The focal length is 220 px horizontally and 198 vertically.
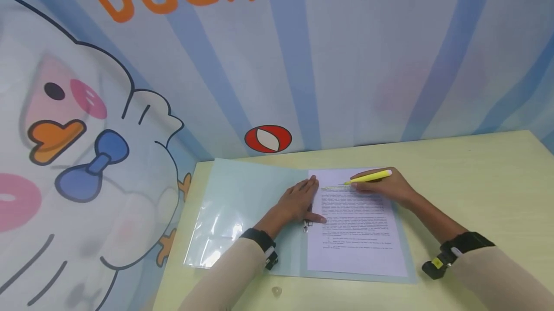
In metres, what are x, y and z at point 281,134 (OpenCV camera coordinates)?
(0.011, -0.069, 0.659)

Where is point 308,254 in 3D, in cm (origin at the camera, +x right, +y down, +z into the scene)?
(7.2, 26.1, 53.4)

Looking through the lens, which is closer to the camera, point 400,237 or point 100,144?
point 100,144

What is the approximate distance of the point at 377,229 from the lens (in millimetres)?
538

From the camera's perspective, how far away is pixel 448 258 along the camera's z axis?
39.1 cm

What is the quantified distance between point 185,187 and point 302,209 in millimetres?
393

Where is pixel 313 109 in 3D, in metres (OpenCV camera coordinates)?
(0.089, -0.129, 0.561)

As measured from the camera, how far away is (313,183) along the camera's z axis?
62.9cm

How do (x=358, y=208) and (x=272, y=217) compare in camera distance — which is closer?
(x=272, y=217)

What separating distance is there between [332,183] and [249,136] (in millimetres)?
282

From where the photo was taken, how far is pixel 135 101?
1.769ft

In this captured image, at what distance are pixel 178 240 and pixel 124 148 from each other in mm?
325

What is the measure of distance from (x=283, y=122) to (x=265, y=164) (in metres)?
0.15

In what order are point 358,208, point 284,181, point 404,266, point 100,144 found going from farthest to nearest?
point 284,181 > point 358,208 > point 404,266 > point 100,144

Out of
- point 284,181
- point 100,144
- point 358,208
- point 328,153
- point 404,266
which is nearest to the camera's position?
point 100,144

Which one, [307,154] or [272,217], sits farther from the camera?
[307,154]

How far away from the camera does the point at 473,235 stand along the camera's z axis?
1.231 feet

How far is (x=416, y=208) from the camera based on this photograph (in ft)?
1.48

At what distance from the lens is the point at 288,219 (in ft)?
1.60

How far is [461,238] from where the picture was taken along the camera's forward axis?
0.38 metres

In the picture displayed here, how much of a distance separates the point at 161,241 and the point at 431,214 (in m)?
0.62

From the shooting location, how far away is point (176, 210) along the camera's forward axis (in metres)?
0.64

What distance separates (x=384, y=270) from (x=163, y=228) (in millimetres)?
536
